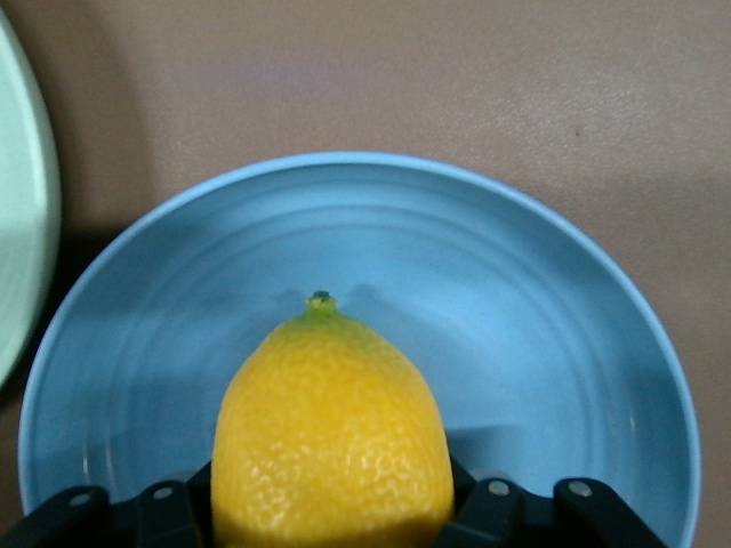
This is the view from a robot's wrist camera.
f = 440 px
Operator: How long would a straight line from the surface at x=535, y=166 to the surface at x=459, y=248 be? Answer in cm.
Robot: about 3.8 centimetres
Operator: checking depth order, the surface at x=459, y=248 or the surface at x=312, y=352 nearer the camera?
Robot: the surface at x=312, y=352
Operator: I want the one farther from the camera, the surface at x=525, y=130 or the surface at x=314, y=498.
Robot: the surface at x=525, y=130
